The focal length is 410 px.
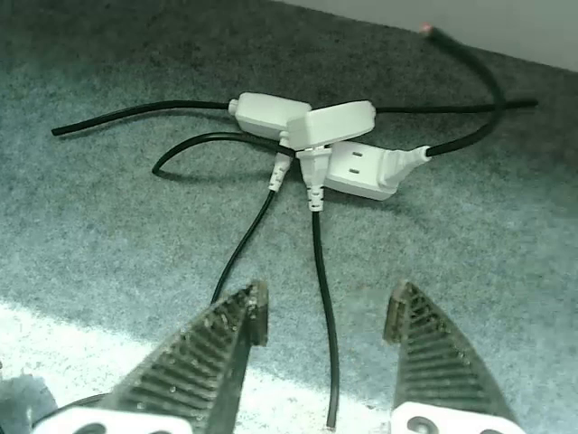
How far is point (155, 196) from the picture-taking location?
0.927 feet

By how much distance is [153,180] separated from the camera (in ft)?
0.936

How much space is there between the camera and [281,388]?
252 millimetres

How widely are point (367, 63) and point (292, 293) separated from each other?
178 mm

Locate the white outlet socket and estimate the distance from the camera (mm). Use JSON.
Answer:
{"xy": [357, 167], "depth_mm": 263}

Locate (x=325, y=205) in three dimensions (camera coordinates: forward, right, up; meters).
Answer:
(0.282, 0.018, 0.008)

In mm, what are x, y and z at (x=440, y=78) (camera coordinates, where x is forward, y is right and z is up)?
(303, 104, 103)

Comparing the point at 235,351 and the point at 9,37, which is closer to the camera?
the point at 235,351

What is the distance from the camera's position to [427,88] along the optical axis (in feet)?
0.989

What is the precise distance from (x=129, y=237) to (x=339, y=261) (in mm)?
142

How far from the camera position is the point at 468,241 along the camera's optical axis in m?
0.276

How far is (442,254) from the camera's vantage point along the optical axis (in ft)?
0.898

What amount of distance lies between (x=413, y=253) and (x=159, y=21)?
257 millimetres

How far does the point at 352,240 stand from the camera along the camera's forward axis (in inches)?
10.85

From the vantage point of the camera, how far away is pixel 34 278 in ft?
0.880

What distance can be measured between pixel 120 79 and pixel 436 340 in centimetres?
29.4

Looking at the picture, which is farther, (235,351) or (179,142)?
(179,142)

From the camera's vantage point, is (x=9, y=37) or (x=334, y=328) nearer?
(x=334, y=328)
